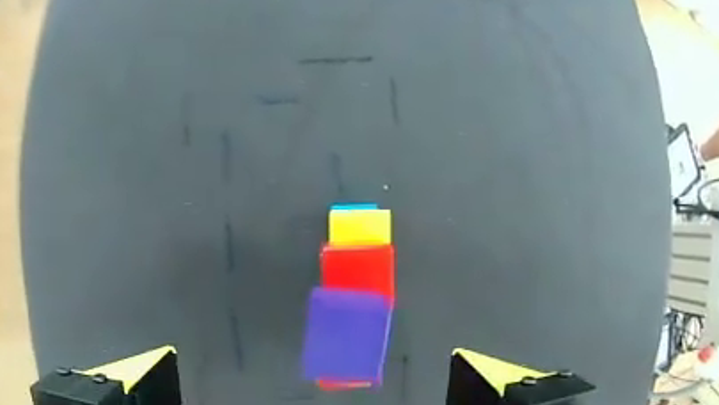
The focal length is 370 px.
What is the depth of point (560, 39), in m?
0.276
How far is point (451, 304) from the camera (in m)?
0.276
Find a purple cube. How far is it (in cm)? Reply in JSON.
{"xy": [348, 324], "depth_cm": 15.8}
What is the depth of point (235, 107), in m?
0.278
